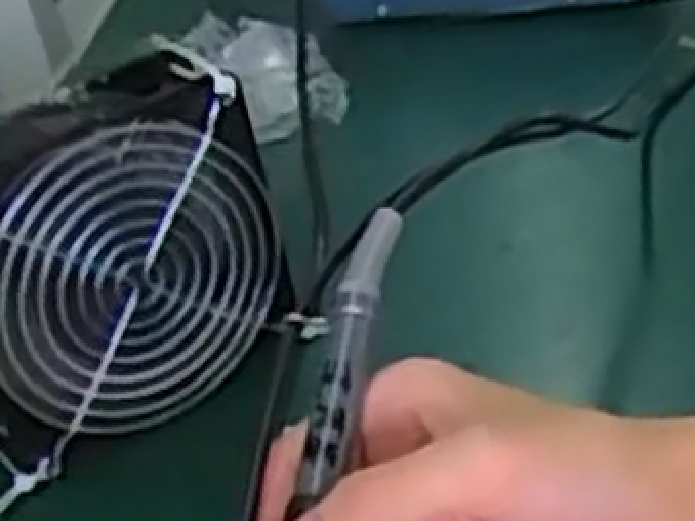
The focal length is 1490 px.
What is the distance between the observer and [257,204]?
1.814 ft

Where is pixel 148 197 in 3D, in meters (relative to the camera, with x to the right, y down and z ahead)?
(-0.068, -0.021, 0.526)

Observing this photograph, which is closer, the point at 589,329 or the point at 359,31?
the point at 589,329

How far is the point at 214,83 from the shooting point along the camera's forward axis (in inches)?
20.87

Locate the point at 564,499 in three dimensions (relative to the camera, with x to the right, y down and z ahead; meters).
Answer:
(0.057, 0.063, 0.387)

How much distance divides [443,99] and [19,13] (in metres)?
0.248

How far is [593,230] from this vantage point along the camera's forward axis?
0.648 m

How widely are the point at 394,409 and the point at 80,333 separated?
0.494ft

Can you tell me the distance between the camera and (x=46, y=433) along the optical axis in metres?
0.539

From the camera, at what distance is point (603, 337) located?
64.3 centimetres

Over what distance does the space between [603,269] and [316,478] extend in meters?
0.279

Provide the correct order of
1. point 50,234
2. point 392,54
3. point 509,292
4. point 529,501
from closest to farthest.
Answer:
point 529,501 < point 50,234 < point 509,292 < point 392,54

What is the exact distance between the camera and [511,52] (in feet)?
2.707

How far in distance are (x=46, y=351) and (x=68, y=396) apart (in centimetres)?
2.0

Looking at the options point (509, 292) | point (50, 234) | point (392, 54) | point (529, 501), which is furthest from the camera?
point (392, 54)

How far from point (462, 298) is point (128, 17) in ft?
1.236

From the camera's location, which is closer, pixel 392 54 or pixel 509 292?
pixel 509 292

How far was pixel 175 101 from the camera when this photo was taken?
1.736ft

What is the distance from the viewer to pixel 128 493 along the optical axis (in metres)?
0.537

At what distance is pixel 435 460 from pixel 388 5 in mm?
501

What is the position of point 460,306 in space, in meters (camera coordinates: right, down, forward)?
(0.047, 0.019, 0.625)

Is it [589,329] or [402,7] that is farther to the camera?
[402,7]

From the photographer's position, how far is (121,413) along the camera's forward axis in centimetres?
54.6
